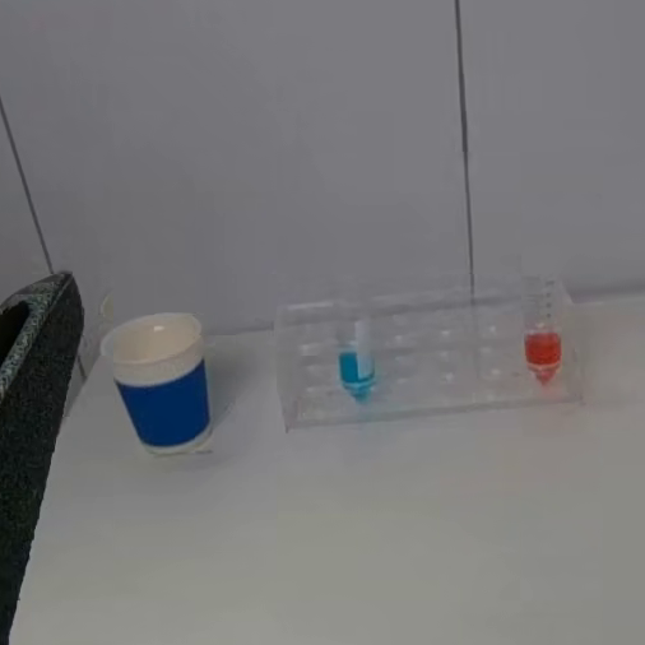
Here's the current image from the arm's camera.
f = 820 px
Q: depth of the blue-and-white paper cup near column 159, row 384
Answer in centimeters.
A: The camera sees the blue-and-white paper cup near column 159, row 384 at a depth of 60.6 centimeters.
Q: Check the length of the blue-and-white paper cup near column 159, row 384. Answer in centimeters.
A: The estimate for the length of the blue-and-white paper cup near column 159, row 384 is 10.9 centimeters.
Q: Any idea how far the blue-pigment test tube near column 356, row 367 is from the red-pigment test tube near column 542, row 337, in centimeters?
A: Measured in 3D, the distance from the blue-pigment test tube near column 356, row 367 to the red-pigment test tube near column 542, row 337 is 14.7 centimeters.
